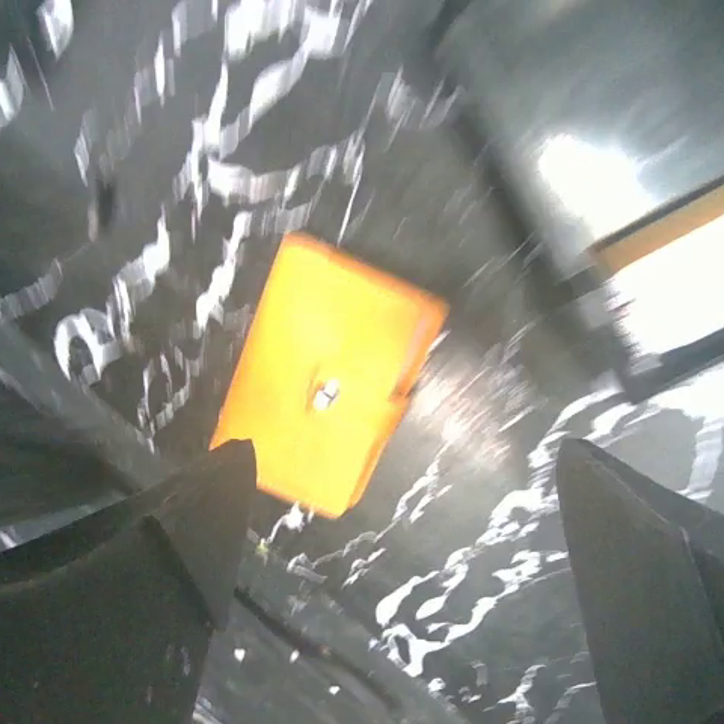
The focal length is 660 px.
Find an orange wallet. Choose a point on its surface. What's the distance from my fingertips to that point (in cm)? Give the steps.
Where the fingertips would meet: pixel (406, 452), depth ~ 14.9 cm
Orange wallet: pixel (344, 331), depth ~ 28.6 cm
Forward = object depth - fingertip depth = 28.6 - 14.9 = 13.7 cm
Right of the fingertips ~ -2.9 cm
Down from the fingertips ~ -3.6 cm
Total distance = sqrt(forward**2 + right**2 + down**2) = sqrt(13.7**2 + (-2.9)**2 + (-3.6)**2) = 14.5 cm
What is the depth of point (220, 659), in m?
0.113
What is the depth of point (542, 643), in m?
0.323
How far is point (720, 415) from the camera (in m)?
0.292
